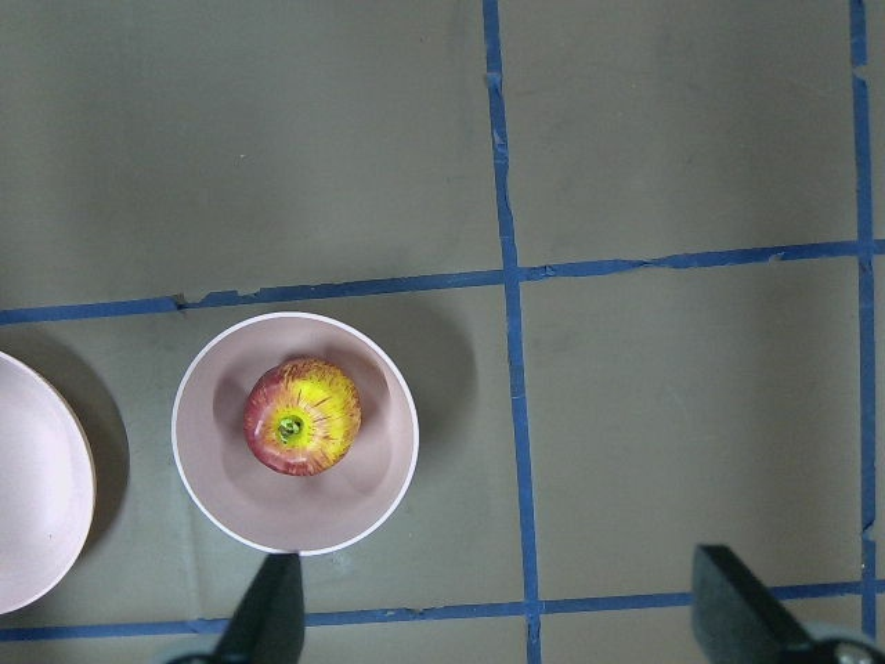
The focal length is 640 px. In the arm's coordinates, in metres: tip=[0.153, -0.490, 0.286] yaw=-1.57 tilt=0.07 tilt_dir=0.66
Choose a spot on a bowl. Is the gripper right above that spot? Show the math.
Bowl: pixel (47, 473)
Where the gripper would land: (483, 401)
Offset right in the picture ≈ -0.314 m
Offset up in the picture ≈ -0.048 m
Picture right, in the arm's axes = (cos(yaw), sin(yaw)) = (cos(-1.57), sin(-1.57)) = (0.001, -1.000)
Picture up, in the arm's axes = (-sin(yaw), cos(yaw)) = (1.000, 0.001)
Move = offset right × picture right + offset up × picture up = -0.314 × (0.001, -1.000) + (-0.048) × (1.000, 0.001) = (-0.048, 0.314) m
New position = tip + move = (0.153, -0.490) + (-0.048, 0.314) = (0.105, -0.176) m
Length of the move = √((-0.048)² + 0.314²) = 0.318 m
Lined up (within 0.02 m)? 0.318 ≥ 0.02, so no
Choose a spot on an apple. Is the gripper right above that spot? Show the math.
Apple: pixel (302, 415)
Where the gripper would land: (483, 401)
Offset right in the picture ≈ -0.109 m
Offset up in the picture ≈ 0.003 m
Picture right, in the arm's axes = (cos(yaw), sin(yaw)) = (cos(-1.57), sin(-1.57)) = (0.001, -1.000)
Picture up, in the arm's axes = (-sin(yaw), cos(yaw)) = (1.000, 0.001)
Move = offset right × picture right + offset up × picture up = -0.109 × (0.001, -1.000) + 0.003 × (1.000, 0.001) = (0.003, 0.109) m
New position = tip + move = (0.153, -0.490) + (0.003, 0.109) = (0.156, -0.381) m
Length of the move = √(0.003² + 0.109²) = 0.109 m
Lined up (within 0.02 m)? 0.109 ≥ 0.02, so no
